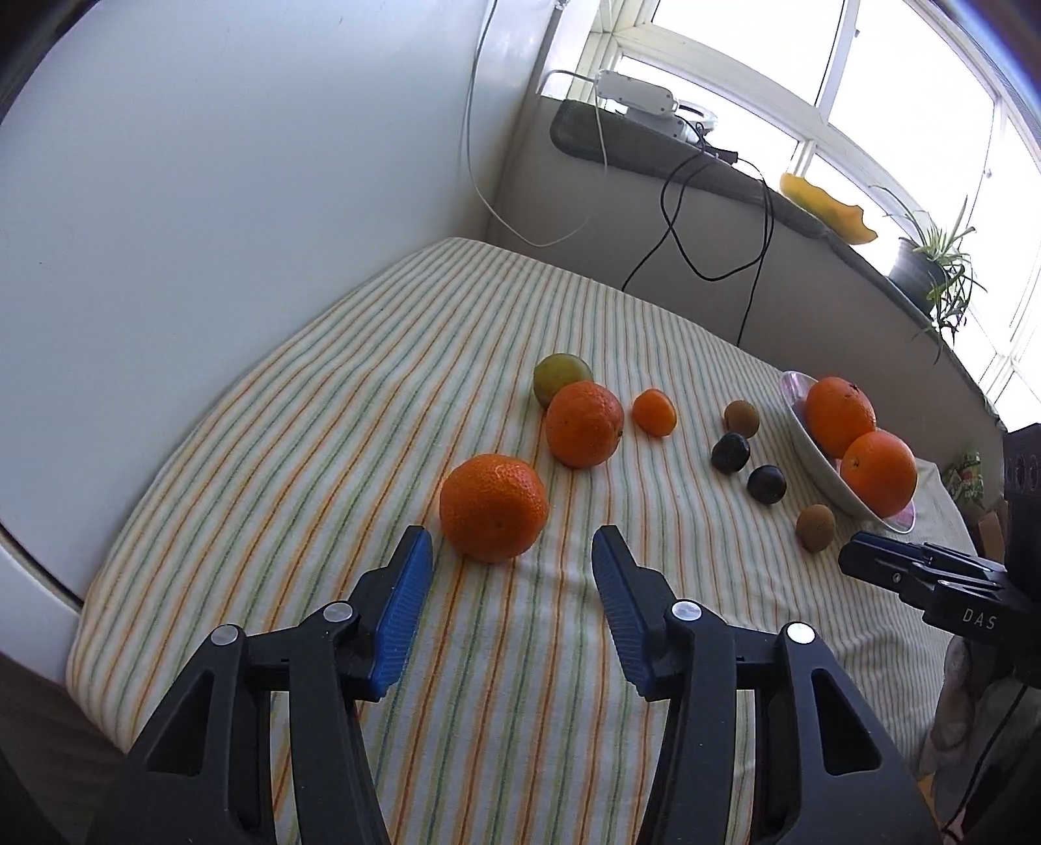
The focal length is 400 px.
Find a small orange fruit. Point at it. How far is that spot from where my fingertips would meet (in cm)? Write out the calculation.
Where the fingertips would meet: at (512, 534), depth ≈ 13.1 cm
Small orange fruit: at (583, 415), depth ≈ 16.5 cm
Ahead = object depth − fingertip depth = 16.5 − 13.1 = 3.4 cm
Right of the fingertips ≈ 3.0 cm
Down from the fingertips ≈ -4.1 cm
Straight-line distance = √(ahead² + right² + down²) = √(3.4² + 3.0² + (-4.1)²) = 6.1 cm
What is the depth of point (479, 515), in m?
0.12
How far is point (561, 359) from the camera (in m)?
0.20
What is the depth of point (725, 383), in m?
0.29
